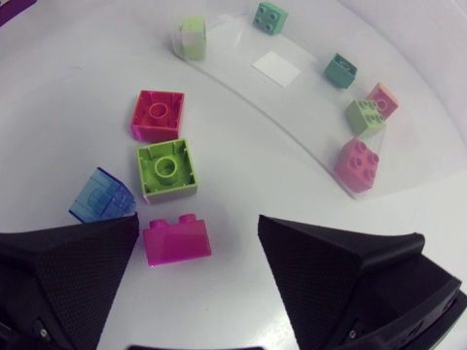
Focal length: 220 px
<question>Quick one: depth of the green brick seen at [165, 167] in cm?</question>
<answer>13.6</answer>
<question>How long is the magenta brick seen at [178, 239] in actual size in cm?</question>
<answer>3.2</answer>
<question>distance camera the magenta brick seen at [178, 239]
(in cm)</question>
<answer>10.4</answer>
